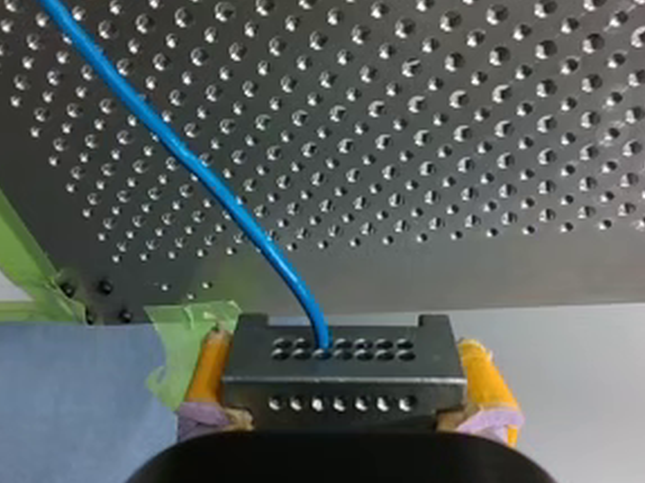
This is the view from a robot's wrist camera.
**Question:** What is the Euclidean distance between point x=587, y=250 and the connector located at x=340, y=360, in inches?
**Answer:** 12.1 in

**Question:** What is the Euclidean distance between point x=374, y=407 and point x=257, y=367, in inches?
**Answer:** 0.8 in

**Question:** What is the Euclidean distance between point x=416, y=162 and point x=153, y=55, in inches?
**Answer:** 5.6 in

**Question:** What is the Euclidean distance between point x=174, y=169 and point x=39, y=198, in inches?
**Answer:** 3.8 in

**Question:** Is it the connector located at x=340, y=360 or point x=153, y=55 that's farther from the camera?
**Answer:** Point x=153, y=55

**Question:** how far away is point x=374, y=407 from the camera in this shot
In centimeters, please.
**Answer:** 11.3 cm

